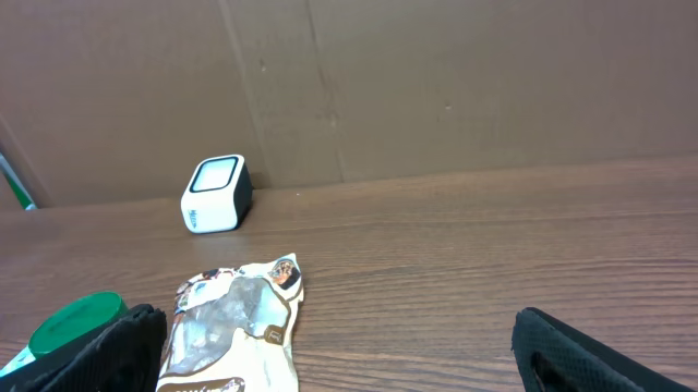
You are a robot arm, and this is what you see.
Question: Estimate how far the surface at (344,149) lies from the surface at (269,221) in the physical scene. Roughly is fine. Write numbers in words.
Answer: Nineteen centimetres.

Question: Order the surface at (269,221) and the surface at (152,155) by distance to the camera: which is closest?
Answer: The surface at (269,221).

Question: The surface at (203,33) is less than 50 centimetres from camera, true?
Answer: No.

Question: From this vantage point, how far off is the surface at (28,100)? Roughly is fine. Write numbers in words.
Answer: Seventy-six centimetres.

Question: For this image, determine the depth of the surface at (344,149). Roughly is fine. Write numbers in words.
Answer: Sixty-four centimetres.

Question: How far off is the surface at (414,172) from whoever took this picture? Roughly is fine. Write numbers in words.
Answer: Sixty-three centimetres.

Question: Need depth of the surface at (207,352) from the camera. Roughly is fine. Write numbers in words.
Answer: Thirty-one centimetres.

